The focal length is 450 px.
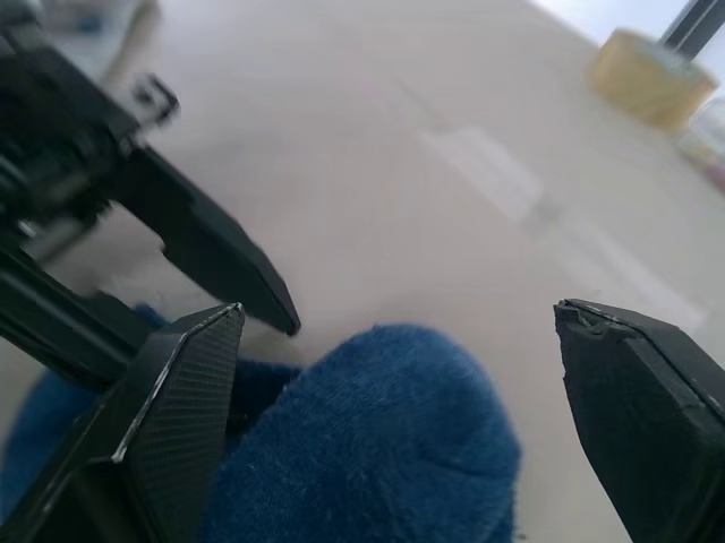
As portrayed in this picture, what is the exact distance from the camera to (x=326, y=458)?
0.106 metres

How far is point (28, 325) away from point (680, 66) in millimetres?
505

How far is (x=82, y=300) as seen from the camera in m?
0.102

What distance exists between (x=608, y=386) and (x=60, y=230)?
136 mm

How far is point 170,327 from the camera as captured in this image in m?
0.078

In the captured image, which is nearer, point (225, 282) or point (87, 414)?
point (87, 414)

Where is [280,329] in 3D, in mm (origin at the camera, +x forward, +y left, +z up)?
(146, 25, -19)

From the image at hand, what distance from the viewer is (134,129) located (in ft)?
0.410

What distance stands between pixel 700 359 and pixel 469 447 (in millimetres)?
61

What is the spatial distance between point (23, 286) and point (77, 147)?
38 mm

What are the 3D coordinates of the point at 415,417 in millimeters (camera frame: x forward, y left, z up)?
(115, -15, -38)

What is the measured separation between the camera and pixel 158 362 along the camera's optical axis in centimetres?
6.8

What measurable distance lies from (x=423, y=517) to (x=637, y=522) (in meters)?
0.048

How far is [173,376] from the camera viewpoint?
0.219ft

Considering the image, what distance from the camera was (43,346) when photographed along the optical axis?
0.095 m

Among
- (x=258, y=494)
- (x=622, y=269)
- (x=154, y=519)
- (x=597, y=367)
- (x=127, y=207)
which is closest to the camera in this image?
(x=154, y=519)

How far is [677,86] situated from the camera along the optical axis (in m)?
0.382

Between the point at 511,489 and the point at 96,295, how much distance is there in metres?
0.113

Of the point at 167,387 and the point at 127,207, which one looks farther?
the point at 127,207

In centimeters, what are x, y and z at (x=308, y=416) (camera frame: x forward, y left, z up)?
(11.0, 1.2, -3.6)

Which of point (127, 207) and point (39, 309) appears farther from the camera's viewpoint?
point (127, 207)

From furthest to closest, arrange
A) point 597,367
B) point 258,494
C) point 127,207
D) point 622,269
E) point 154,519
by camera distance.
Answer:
point 622,269
point 127,207
point 258,494
point 597,367
point 154,519

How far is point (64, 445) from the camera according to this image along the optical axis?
2.27 inches
